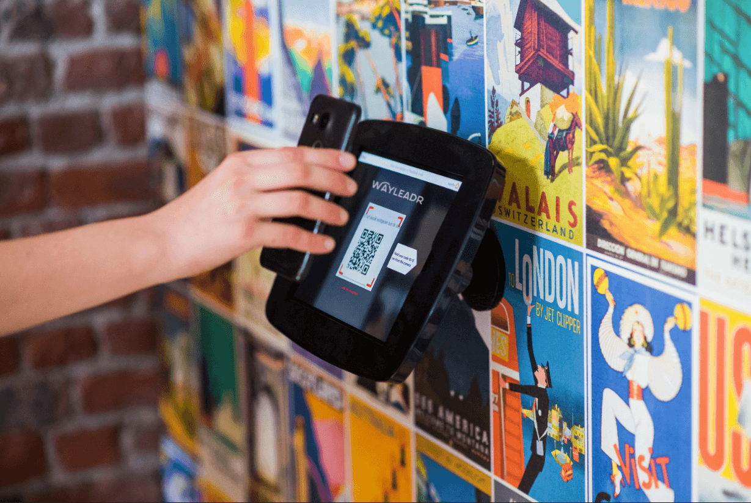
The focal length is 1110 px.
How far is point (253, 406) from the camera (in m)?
1.361
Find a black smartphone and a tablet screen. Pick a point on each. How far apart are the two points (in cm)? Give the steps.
Black smartphone: at (318, 135), depth ≈ 92.4 cm
Tablet screen: at (380, 245), depth ≈ 86.1 cm
Gap in the image plane ≈ 10.5 cm
Depth gap = 92.4 - 86.1 = 6.3 cm
Distance = √(gap in the image plane² + depth gap²) = √(10.5² + 6.3²) = 12.2 cm
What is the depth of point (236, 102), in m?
1.292
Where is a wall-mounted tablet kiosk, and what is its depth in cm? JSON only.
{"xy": [399, 253], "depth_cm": 83.9}
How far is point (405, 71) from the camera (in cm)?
96.3
